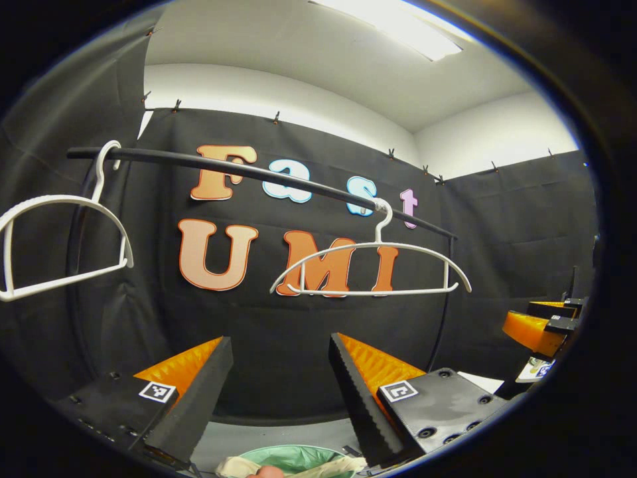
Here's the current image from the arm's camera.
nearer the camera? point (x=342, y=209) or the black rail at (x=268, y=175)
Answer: The black rail at (x=268, y=175)
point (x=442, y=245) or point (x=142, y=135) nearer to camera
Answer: Point (x=142, y=135)
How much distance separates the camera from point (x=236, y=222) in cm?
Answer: 81.7 cm
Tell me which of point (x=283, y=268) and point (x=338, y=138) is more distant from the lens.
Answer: Point (x=338, y=138)
